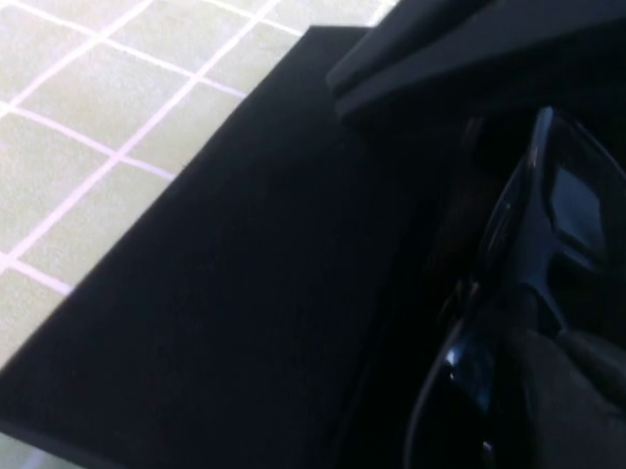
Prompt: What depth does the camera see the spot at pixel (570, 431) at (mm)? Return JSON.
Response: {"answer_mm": 80}

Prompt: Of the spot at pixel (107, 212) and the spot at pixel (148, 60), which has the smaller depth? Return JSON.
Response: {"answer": "spot at pixel (107, 212)"}

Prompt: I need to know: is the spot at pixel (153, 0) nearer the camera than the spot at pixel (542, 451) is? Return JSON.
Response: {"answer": false}

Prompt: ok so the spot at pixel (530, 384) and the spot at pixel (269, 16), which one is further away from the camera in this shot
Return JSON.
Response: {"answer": "spot at pixel (269, 16)"}

